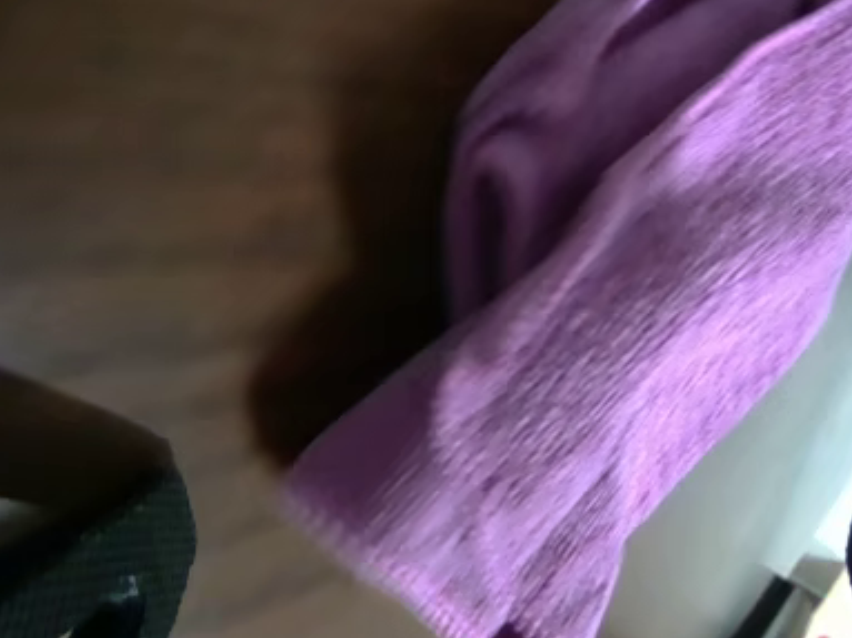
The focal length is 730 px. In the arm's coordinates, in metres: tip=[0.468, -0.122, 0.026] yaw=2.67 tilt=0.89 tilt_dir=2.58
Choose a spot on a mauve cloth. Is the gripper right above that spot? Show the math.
Mauve cloth: pixel (677, 118)
Where the gripper would land: (461, 476)
Offset right in the picture: about 0.047 m
Offset up in the picture: about 0.040 m
Picture right, in the arm's axes = (cos(yaw), sin(yaw)) = (cos(2.67), sin(2.67)) = (-0.891, 0.454)
Picture up, in the arm's axes = (-sin(yaw), cos(yaw)) = (-0.454, -0.891)
Move = offset right * picture right + offset up * picture up = 0.047 * (-0.891, 0.454) + 0.040 * (-0.454, -0.891) = (-0.060, -0.014) m
New position = tip + move = (0.468, -0.122) + (-0.060, -0.014) = (0.408, -0.136) m
Distance to move = sqrt((-0.060)^2 + (-0.014)^2) = 0.062 m
Lined up (within 0.02 m)? 0.062 >= 0.02, so no
